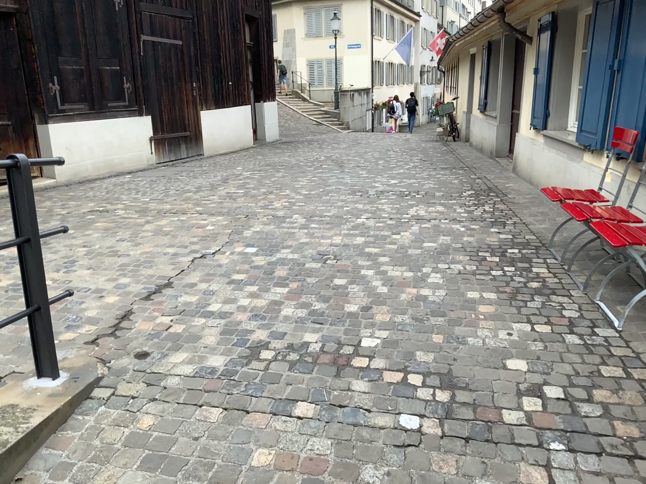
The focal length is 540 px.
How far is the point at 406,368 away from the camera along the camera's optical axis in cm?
248

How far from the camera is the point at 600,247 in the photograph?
404 cm

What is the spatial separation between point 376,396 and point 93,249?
3017mm

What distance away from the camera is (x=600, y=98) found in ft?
14.1

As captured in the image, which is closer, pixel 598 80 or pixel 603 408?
pixel 603 408

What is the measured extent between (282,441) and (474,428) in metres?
0.73

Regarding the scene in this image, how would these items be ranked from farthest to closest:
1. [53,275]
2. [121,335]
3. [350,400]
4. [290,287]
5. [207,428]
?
[53,275] → [290,287] → [121,335] → [350,400] → [207,428]

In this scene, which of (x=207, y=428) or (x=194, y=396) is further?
(x=194, y=396)

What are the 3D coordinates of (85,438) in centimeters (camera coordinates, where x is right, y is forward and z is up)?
(-89, 206, -75)

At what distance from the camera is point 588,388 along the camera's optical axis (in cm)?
228

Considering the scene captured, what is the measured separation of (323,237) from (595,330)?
2348 mm

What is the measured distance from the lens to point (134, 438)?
206 cm

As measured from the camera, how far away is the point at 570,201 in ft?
12.4

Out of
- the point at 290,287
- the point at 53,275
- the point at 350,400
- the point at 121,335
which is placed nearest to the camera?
the point at 350,400

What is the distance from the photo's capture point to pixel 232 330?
2.91 m

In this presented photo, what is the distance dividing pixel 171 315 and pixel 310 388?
1142 mm

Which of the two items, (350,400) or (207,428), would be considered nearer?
(207,428)

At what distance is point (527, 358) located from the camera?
8.28 ft

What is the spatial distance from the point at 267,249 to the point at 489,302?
1840mm

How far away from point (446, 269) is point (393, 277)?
0.39 meters

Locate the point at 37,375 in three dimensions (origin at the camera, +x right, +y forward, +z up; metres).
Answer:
(-1.23, 2.37, -0.59)

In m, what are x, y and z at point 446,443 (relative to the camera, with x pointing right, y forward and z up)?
(0.48, 1.98, -0.74)

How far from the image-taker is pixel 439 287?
3.40 metres
